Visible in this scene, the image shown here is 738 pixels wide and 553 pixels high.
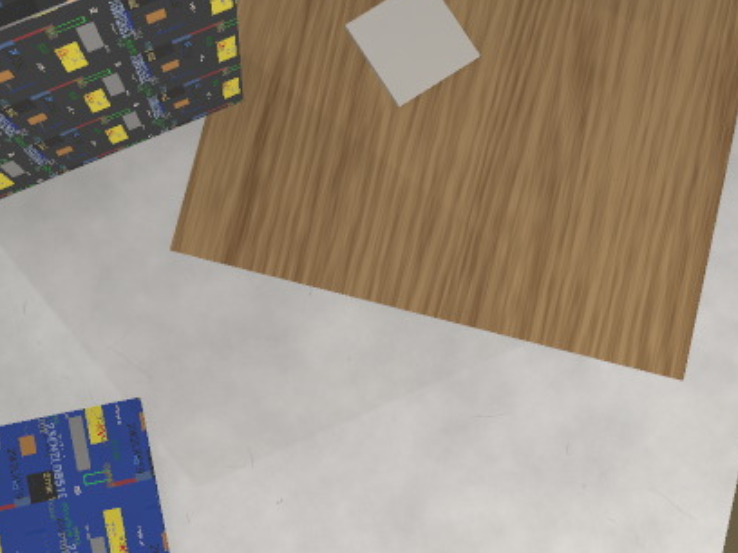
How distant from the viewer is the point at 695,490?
0.75 meters

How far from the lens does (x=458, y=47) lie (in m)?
0.76

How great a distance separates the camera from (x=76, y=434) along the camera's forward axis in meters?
0.70

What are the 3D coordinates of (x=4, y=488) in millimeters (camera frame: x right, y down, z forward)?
(-243, 142, 689)

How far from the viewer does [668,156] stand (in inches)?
30.37

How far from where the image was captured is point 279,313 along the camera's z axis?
733 mm

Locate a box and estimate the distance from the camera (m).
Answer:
(26, 29), 0.471 m

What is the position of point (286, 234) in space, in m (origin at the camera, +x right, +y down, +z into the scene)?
(-0.058, -0.030, 0.738)

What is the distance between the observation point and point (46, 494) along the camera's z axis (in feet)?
2.27

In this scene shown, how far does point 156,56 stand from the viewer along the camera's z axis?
580mm

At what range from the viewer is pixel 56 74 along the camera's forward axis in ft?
1.77
